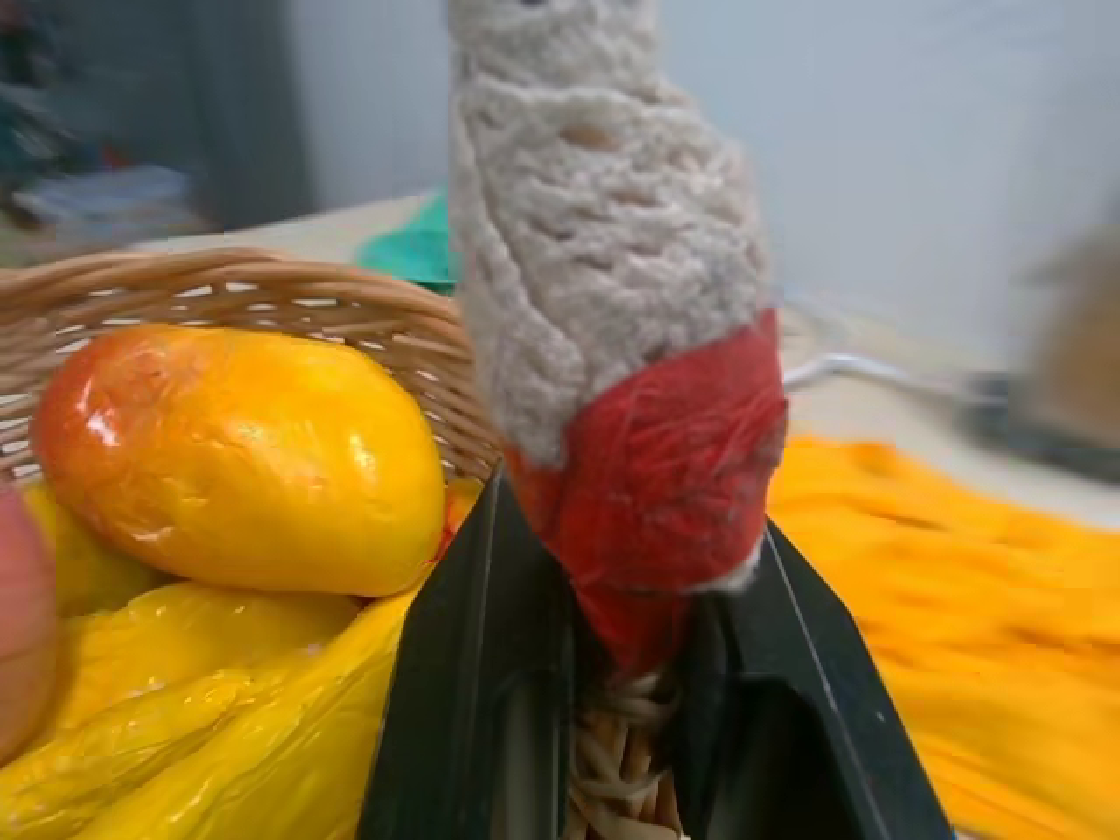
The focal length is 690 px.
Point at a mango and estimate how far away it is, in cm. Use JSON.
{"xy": [238, 459], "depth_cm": 13.6}
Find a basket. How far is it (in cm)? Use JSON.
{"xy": [63, 305], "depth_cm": 18.7}
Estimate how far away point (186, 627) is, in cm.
15.2
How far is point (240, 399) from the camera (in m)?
0.142
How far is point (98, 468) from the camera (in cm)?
14.1
